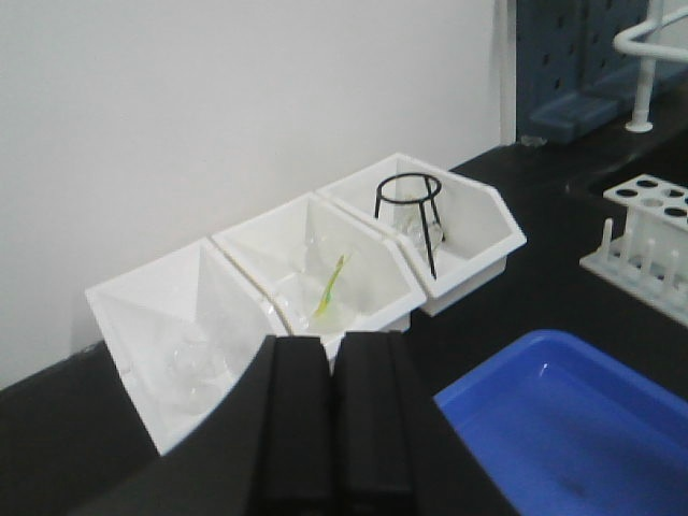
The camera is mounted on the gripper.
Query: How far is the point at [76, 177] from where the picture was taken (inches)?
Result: about 24.4 inches
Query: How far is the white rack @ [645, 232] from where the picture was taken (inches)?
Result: about 23.8 inches
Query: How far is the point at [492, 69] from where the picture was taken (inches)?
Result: about 36.5 inches
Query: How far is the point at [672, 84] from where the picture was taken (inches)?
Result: about 41.1 inches
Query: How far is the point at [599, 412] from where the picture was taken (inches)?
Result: about 19.8 inches
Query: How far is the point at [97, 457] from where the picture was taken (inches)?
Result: about 21.8 inches
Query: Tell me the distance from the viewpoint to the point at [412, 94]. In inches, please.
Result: about 33.4 inches
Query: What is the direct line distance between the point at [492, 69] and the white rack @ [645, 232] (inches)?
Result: about 17.3 inches
